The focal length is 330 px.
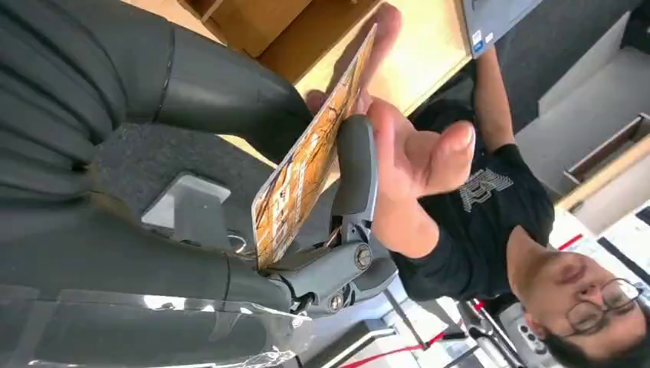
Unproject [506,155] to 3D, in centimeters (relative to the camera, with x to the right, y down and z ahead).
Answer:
(50.6, -8.7, 92.5)

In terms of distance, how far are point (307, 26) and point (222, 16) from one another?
7.5 cm

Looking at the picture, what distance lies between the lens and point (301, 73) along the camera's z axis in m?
0.28

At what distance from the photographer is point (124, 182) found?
4.435ft

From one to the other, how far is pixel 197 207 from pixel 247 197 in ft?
1.21

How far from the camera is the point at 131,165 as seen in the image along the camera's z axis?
1312 millimetres

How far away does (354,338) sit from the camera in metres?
5.36

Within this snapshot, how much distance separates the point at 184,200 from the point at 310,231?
44.62 inches

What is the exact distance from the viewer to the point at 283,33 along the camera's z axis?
31.3cm

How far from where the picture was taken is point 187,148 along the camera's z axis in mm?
1387

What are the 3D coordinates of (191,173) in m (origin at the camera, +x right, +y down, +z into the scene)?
(-0.601, -0.057, 1.481)

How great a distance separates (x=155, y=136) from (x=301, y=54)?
46.07 inches

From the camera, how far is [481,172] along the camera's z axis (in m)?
0.87

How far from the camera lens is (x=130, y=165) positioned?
130.9cm

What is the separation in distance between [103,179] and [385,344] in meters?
5.17

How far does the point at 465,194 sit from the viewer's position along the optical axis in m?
0.83

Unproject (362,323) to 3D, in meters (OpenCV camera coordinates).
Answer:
(0.592, 2.223, 5.370)

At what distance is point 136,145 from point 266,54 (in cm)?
115.0
